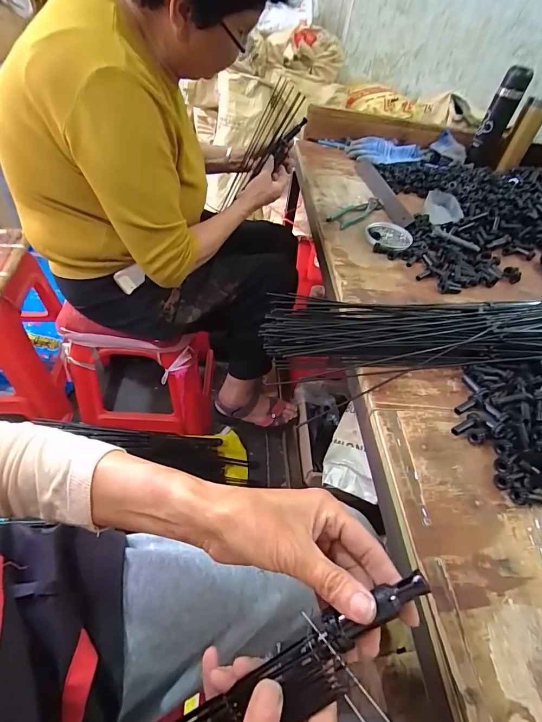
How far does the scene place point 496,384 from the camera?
49.0 cm

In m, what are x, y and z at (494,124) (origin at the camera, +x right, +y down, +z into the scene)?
(0.571, -0.605, 0.954)

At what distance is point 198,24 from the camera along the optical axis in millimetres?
513

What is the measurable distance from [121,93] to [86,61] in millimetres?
54

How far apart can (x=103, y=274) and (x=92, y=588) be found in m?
0.544

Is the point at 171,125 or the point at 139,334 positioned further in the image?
the point at 139,334

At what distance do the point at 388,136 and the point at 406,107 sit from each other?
1.059m

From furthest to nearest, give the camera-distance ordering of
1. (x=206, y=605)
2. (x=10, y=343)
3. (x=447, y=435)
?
1. (x=10, y=343)
2. (x=447, y=435)
3. (x=206, y=605)

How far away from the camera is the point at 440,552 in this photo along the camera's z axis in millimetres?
347

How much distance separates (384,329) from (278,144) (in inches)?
19.73

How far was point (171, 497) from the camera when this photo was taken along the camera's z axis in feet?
0.879

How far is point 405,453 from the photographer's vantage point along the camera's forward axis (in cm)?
41.2

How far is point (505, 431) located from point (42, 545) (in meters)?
0.530

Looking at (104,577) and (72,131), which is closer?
(104,577)

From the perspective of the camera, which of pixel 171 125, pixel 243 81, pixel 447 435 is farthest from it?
pixel 243 81

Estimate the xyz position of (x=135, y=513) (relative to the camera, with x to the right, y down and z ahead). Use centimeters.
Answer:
(-10.4, 11.8, 28.8)

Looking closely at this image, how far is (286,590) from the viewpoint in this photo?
0.364 metres

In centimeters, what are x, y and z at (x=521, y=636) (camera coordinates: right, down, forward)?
(20.9, 23.0, 31.1)

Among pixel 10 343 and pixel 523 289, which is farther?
pixel 10 343

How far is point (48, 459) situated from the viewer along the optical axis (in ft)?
1.012

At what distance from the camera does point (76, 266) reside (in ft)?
2.290

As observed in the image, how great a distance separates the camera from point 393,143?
0.987 metres

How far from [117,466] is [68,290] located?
579mm
